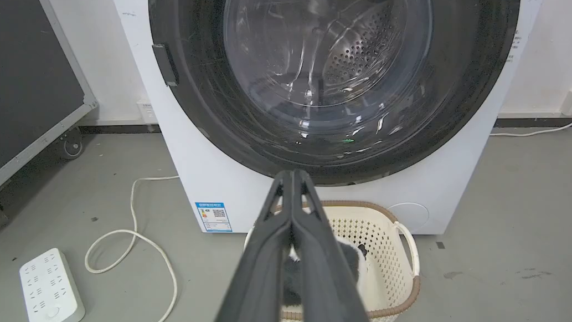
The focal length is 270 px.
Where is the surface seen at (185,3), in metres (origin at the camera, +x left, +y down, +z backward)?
(0.135, -0.210, -0.363)

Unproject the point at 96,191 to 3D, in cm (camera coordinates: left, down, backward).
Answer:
(63.6, 10.3, -92.2)

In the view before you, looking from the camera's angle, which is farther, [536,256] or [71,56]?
[71,56]

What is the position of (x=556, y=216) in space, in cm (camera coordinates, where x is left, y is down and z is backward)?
(-73.7, 15.2, -66.9)

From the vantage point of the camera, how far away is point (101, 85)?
1.073 metres

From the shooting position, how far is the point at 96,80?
3.490 ft

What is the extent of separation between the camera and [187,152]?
541mm

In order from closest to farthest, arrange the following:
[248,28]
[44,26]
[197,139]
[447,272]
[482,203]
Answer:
[248,28] → [197,139] → [447,272] → [482,203] → [44,26]

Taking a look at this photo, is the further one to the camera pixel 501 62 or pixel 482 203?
pixel 482 203

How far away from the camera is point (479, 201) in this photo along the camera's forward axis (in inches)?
29.07

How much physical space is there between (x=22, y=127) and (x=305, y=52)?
938 millimetres

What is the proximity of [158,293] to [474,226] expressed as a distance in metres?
0.800

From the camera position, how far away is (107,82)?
3.495 ft

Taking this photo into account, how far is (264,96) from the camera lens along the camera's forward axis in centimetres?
47.9

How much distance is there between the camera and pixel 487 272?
57.5cm

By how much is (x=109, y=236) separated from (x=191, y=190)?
349 mm

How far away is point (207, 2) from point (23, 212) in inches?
38.31

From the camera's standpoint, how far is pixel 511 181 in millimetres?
786

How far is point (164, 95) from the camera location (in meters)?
0.465

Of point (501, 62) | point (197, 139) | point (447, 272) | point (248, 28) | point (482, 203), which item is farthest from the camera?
point (482, 203)

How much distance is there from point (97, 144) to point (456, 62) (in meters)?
1.309

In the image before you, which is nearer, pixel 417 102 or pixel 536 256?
pixel 417 102

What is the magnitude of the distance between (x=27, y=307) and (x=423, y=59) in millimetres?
927
